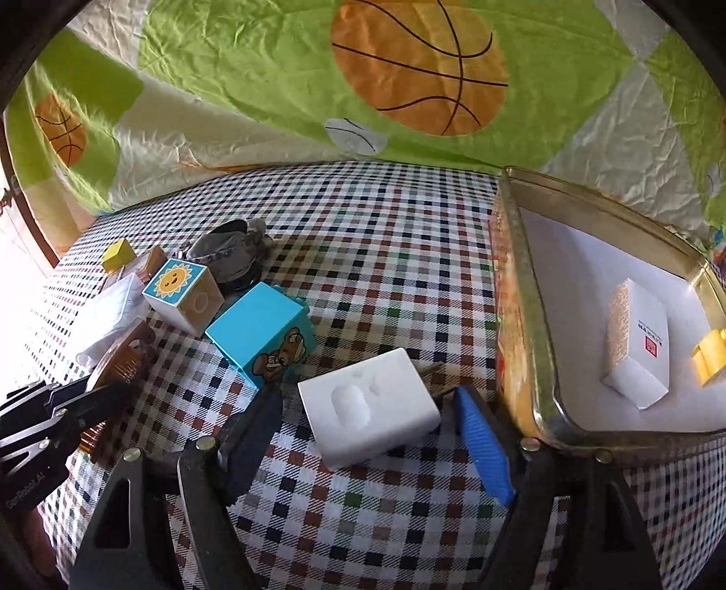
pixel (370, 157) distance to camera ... 27.6 cm.
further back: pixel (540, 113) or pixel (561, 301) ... Pixel (540, 113).
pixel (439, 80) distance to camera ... 17.1 cm.
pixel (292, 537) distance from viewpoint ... 8.3 cm.
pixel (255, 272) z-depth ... 17.1 cm.
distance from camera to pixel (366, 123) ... 22.2 cm.
